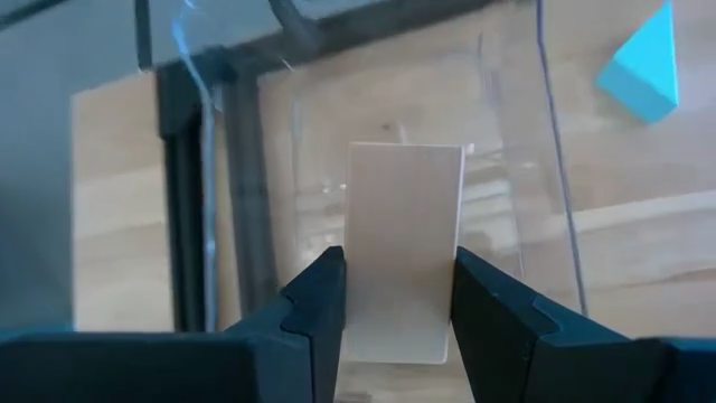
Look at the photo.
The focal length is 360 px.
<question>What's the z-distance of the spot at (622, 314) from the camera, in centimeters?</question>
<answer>20 centimeters</answer>
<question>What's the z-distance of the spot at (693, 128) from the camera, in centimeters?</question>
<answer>20 centimeters</answer>
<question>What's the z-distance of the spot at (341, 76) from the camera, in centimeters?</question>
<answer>26 centimeters</answer>
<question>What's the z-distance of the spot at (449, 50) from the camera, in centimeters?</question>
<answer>24 centimeters</answer>
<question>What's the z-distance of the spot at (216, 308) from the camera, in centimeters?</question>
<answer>26 centimeters</answer>
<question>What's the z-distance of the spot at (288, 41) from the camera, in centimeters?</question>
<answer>27 centimeters</answer>
